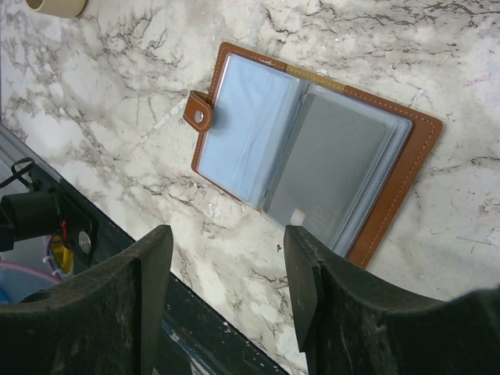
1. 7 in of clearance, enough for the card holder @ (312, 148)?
Yes.
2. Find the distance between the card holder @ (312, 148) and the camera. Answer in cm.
Looks like 20.8 cm.
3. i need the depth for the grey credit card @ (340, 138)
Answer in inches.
7.7 in or so.
